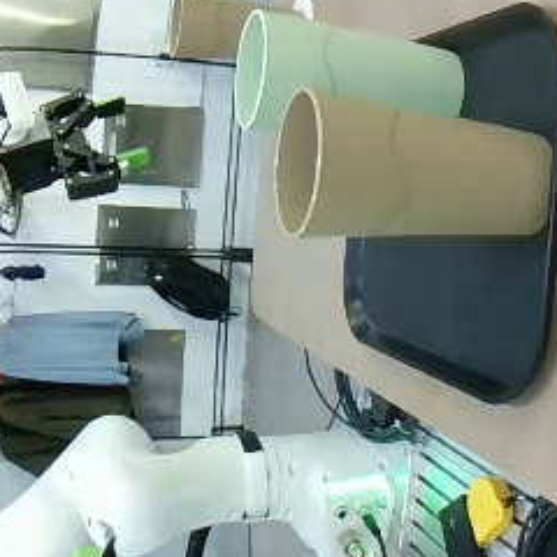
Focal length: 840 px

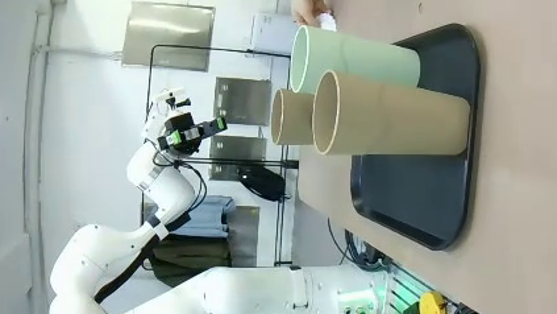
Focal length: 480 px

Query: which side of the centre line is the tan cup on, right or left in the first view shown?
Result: right
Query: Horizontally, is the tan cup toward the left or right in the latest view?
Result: right
